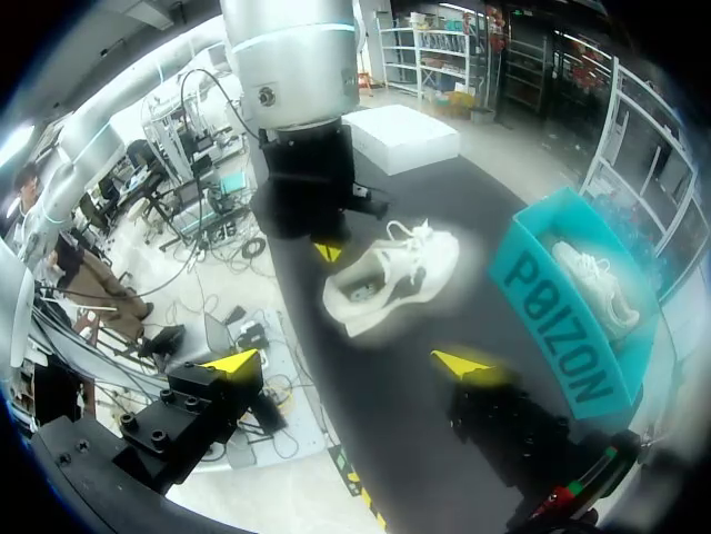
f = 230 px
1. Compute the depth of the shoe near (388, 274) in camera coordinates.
Roughly 34.9 centimetres
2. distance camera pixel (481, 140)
Roughly 220.2 centimetres
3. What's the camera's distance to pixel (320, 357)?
Roughly 39.4 centimetres
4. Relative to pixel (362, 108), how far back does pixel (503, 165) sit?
Roughly 79.5 centimetres
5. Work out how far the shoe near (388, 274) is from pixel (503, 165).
Roughly 246.6 centimetres
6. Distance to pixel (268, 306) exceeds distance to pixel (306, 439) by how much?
Roughly 53.3 centimetres
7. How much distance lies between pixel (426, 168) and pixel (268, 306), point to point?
Roughly 114.0 centimetres
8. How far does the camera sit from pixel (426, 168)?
Roughly 66.2 centimetres
